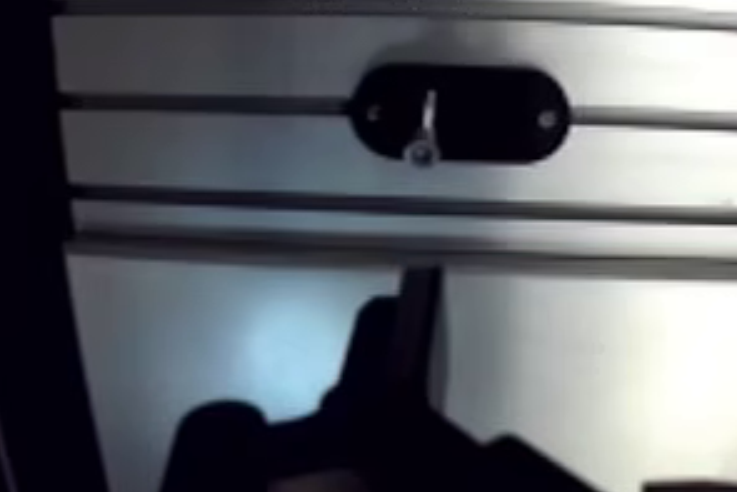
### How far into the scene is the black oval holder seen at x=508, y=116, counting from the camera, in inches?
17.7 inches

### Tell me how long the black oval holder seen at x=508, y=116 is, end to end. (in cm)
10.7 centimetres

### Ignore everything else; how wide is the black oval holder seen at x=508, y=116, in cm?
4.5 centimetres

